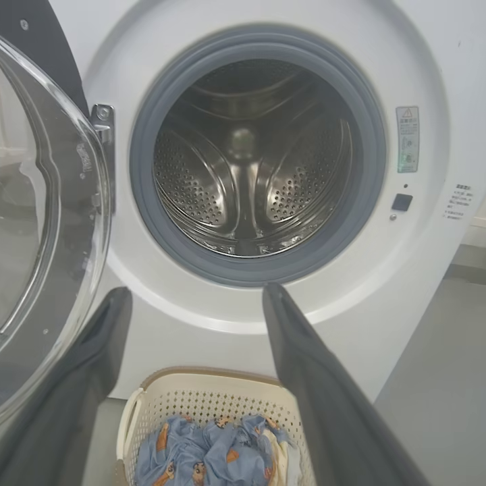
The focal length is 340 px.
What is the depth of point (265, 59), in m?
0.36
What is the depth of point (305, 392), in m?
0.08
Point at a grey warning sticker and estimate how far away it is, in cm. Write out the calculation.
Location: (406, 112)
Edges: (407, 106), (409, 172)
Size in the image = √((409 - 407)² + (172 - 106)²) = 66 px
Real size ≈ 7.9 cm
Distance = focal length · real size / size in the image = 340 · 7.9 / 66 = 40.7 cm
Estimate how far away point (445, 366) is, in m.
0.81
